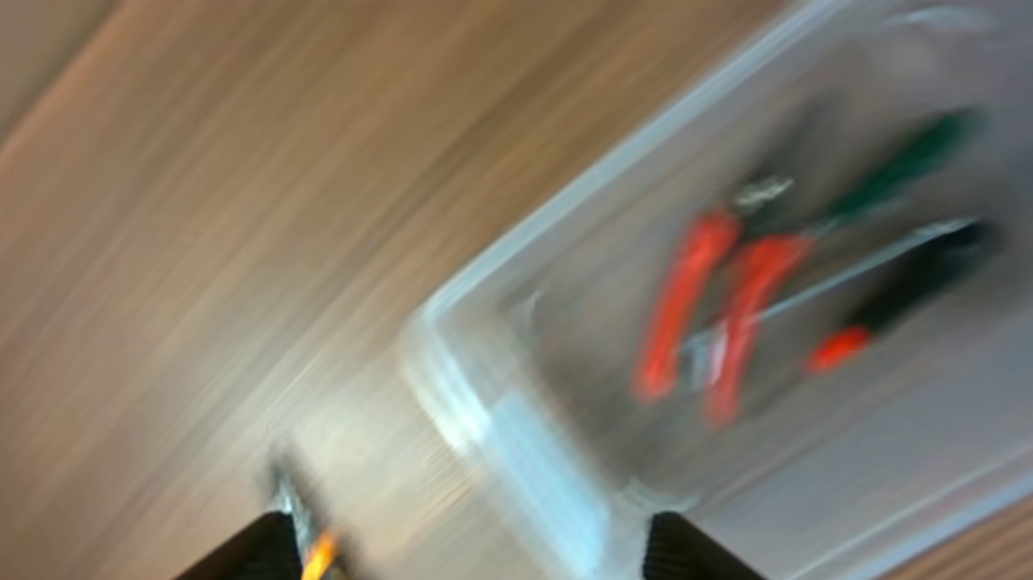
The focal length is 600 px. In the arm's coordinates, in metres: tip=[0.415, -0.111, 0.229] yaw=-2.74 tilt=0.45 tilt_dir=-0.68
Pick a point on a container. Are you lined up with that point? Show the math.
Container: pixel (871, 455)
Going straight down, the gripper lands at: (571, 363)
Error right in the image ≈ 0.153 m
Error up in the image ≈ -0.041 m
Image right, in the arm's axes = (cos(yaw), sin(yaw)) = (cos(-2.74), sin(-2.74)) = (-0.920, -0.391)
Image up, in the arm's axes = (-sin(yaw), cos(yaw)) = (0.391, -0.920)
Move = error right × image right + error up × image up = 0.153 × (-0.920, -0.391) + (-0.041) × (0.391, -0.920) = (-0.157, -0.022) m
Target = tip + move = (0.415, -0.111) + (-0.157, -0.022) = (0.258, -0.133) m
Length of the move = √((-0.157)² + (-0.022)²) = 0.159 m
Lined up (within 0.02 m)? 0.159 ≥ 0.02, so no
